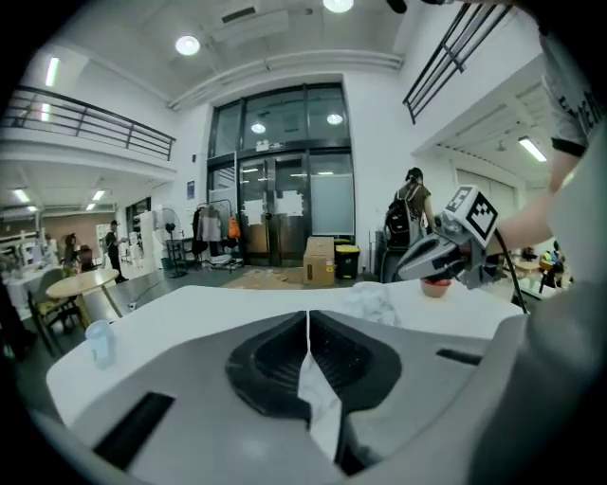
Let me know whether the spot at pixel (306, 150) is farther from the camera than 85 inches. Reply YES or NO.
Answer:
YES
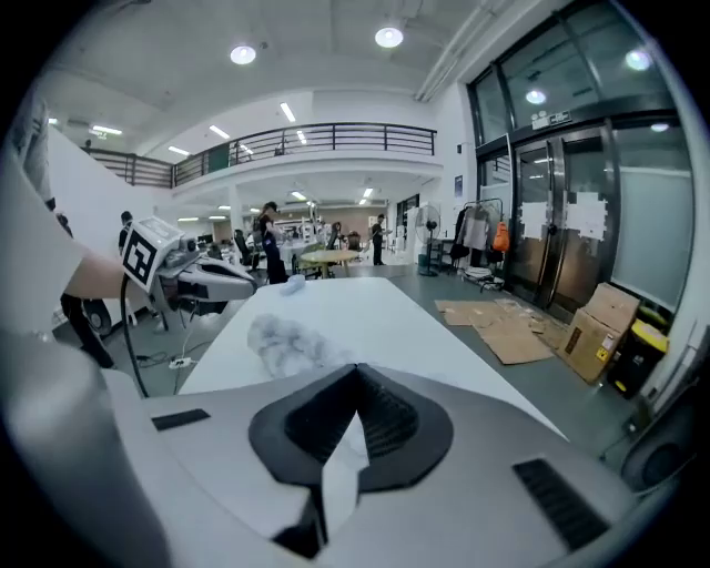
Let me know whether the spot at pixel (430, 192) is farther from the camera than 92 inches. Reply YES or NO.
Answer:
YES
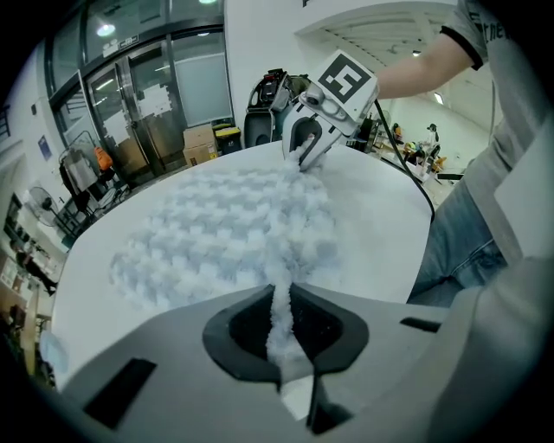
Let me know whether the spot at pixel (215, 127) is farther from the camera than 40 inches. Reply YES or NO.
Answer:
YES
